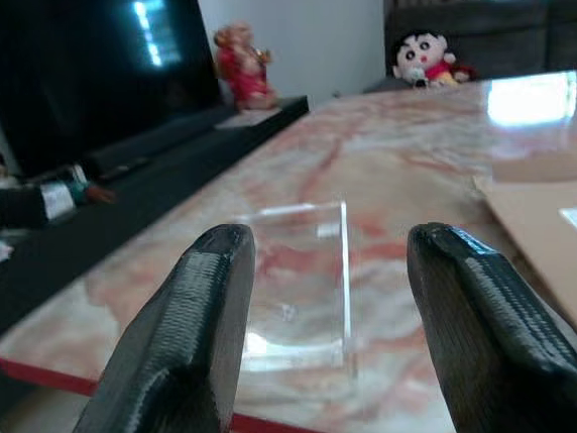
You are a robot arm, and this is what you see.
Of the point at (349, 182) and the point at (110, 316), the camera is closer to the point at (110, 316).
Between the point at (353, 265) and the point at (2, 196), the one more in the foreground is the point at (353, 265).
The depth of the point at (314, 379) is nine inches.
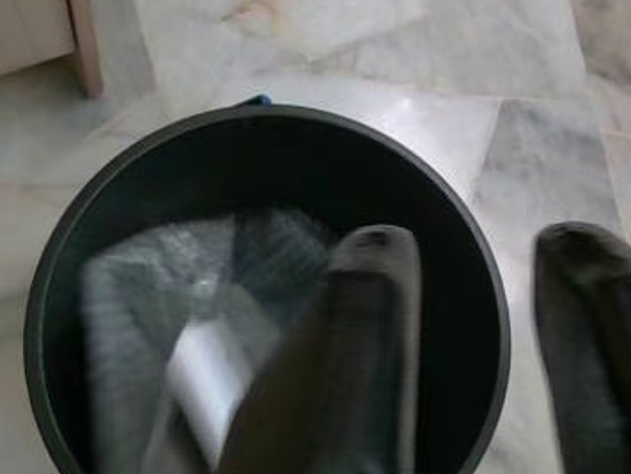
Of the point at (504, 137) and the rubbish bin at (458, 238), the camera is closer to the rubbish bin at (458, 238).
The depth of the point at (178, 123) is nineteen inches.
